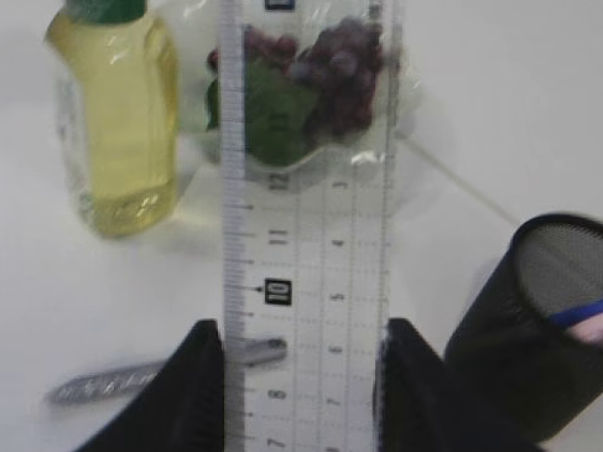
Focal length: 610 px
Q1. What's the distance to the spot at (563, 192) from the camera position, in cm? Answer in a sentence.
A1. I'd say 48.7 centimeters.

Q2. What's the distance to the spot at (20, 398) from the camera position, in cm? Answer in a sentence.
A2. I'd say 33.0 centimeters.

Q3. What's the distance to the spot at (35, 252) from the camera position, in cm? Answer in a sentence.
A3. I'd say 39.2 centimeters.

